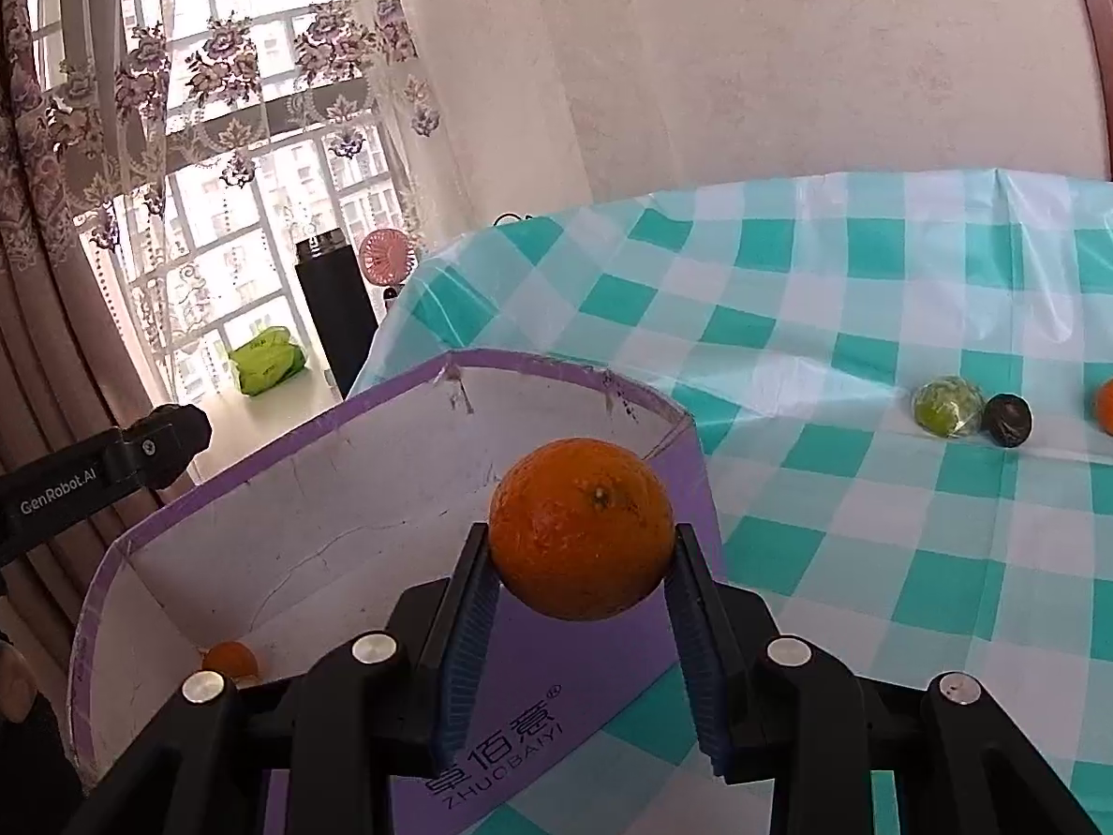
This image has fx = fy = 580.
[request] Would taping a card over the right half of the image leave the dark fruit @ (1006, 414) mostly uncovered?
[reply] No
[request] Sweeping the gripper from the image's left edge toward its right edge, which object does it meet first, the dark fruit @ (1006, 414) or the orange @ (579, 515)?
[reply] The orange
